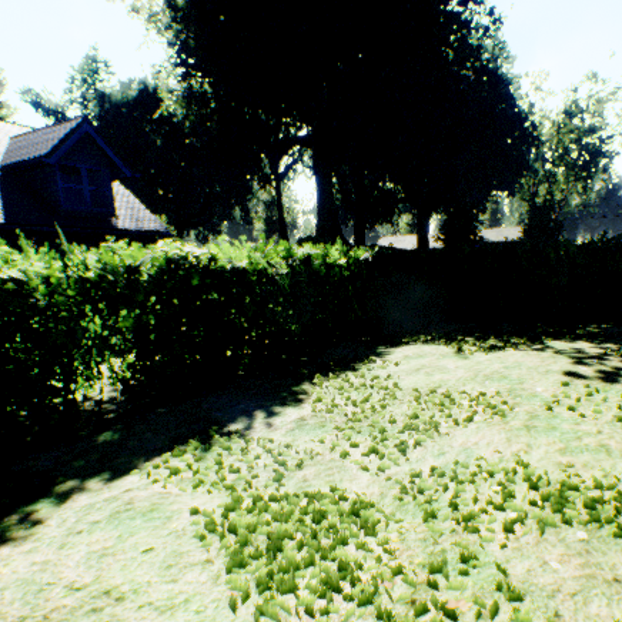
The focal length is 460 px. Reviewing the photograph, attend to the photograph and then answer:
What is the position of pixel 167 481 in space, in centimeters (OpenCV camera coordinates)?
(-133, 162, 425)

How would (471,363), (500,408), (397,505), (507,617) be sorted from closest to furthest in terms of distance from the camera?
(507,617), (397,505), (500,408), (471,363)

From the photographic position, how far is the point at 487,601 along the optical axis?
7.91 feet

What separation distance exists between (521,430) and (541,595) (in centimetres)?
273

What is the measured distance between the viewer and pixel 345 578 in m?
2.71

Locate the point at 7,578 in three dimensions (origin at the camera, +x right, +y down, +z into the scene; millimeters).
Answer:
(-1979, 1771, 2978)

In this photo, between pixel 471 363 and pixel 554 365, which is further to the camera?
pixel 471 363

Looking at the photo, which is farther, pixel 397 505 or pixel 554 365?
pixel 554 365

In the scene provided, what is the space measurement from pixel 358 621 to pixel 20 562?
2.41m

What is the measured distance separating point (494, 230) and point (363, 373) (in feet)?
204

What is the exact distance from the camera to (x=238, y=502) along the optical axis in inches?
151

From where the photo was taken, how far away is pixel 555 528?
10.1 ft

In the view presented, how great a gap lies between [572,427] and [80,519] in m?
5.13

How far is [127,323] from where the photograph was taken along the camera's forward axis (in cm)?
681

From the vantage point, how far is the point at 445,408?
5928 mm

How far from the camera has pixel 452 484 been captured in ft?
13.3

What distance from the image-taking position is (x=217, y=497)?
13.2 ft

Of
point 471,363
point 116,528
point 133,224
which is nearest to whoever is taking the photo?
point 116,528

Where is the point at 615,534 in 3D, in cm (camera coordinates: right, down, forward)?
(222, 162, 297)

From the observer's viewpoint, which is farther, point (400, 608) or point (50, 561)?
point (50, 561)

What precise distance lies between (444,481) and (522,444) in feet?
3.68

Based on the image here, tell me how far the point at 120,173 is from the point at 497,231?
55.6 meters

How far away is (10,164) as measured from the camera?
54.5 ft
